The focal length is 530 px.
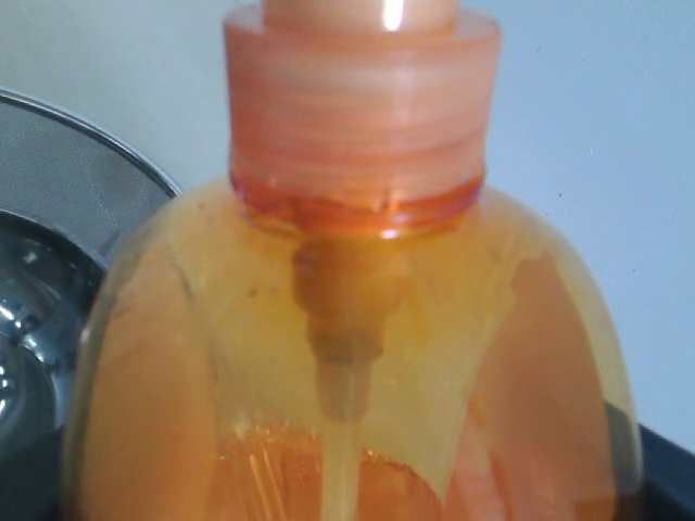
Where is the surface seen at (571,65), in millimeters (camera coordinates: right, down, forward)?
(143, -110, 342)

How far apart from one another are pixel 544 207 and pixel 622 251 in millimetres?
56

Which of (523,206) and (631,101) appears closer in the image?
(631,101)

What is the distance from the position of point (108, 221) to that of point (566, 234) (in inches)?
10.94

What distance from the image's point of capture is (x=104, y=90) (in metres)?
0.38

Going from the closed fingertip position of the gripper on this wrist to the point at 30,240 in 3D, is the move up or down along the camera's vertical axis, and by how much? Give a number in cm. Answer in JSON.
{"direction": "up", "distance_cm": 3.1}

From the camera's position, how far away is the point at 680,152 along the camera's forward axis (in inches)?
11.95

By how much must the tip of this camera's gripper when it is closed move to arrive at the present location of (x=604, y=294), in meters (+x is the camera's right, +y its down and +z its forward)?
(0.165, 0.004, 0.224)

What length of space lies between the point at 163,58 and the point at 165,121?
0.137 feet

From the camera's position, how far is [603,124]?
0.33 metres

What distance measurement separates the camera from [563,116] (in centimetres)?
34.9

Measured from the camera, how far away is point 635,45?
0.31 meters

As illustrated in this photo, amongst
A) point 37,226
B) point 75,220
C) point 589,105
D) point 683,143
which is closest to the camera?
point 37,226

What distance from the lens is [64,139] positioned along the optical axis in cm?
24.5

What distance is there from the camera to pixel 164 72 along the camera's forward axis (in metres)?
0.37

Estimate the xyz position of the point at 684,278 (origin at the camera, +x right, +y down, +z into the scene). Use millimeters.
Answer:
(194, 23, 310)

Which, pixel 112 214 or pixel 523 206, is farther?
pixel 523 206

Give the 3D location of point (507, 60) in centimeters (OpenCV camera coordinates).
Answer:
(11.1, -12.3, 37.1)

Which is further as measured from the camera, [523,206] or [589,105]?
[523,206]

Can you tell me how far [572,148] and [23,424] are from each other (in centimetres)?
32.7

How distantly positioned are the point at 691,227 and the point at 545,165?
3.66 inches

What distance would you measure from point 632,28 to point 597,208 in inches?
4.21

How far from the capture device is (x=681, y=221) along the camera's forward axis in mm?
307

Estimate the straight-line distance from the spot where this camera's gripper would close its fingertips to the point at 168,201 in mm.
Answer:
159

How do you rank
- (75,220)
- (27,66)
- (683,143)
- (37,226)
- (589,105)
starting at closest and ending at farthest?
(37,226) < (75,220) < (683,143) < (589,105) < (27,66)

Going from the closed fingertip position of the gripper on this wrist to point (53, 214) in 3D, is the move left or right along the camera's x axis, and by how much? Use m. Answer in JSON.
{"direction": "left", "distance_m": 0.128}

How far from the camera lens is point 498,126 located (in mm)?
381
